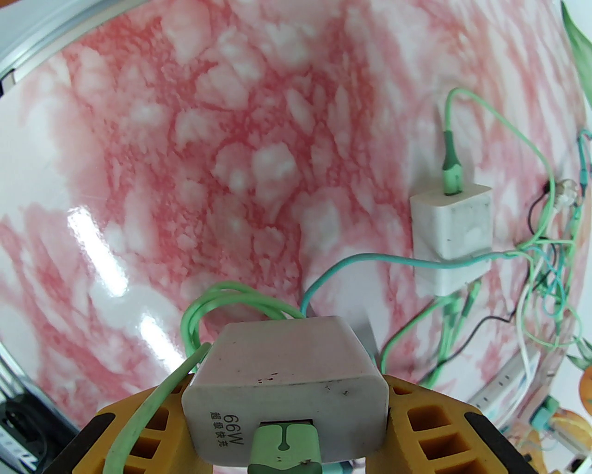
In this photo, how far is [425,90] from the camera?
16.0 centimetres

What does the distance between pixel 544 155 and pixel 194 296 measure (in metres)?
0.337

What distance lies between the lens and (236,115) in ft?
0.439

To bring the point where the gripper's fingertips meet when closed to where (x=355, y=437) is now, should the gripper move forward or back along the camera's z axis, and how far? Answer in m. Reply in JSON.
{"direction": "back", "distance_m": 0.027}

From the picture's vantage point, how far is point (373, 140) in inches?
6.23

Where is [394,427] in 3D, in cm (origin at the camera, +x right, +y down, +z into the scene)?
(2.6, 4.5, 6.1)

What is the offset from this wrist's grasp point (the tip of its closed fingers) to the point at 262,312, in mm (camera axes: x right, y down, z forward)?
(-7, -7, 68)

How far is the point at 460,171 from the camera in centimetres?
15.9

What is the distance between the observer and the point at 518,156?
0.204 meters

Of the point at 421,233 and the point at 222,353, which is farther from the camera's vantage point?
the point at 421,233

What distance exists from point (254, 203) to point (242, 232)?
0.048 ft

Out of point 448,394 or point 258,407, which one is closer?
point 258,407

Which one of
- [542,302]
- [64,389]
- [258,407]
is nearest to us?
[258,407]

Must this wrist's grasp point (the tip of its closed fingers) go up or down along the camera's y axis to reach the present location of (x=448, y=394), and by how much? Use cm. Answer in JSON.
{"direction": "down", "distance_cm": 11.7}

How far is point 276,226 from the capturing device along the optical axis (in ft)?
0.506

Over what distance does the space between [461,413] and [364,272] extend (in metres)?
0.121

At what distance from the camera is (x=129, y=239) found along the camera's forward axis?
0.437 ft

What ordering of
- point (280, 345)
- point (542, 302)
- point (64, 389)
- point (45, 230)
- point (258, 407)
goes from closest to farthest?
1. point (258, 407)
2. point (280, 345)
3. point (45, 230)
4. point (64, 389)
5. point (542, 302)

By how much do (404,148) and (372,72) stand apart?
0.047m

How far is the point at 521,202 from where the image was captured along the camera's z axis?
219mm

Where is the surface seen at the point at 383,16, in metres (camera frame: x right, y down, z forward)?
(0.056, -0.129, 0.139)

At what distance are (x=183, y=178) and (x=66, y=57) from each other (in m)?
0.091

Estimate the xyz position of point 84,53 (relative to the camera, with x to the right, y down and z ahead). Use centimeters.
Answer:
(-9.5, -8.7, 10.1)

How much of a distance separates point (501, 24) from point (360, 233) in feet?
0.787

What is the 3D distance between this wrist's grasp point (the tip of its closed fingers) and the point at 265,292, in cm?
7.2

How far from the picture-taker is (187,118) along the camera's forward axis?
0.127 metres

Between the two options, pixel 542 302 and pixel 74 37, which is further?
pixel 542 302
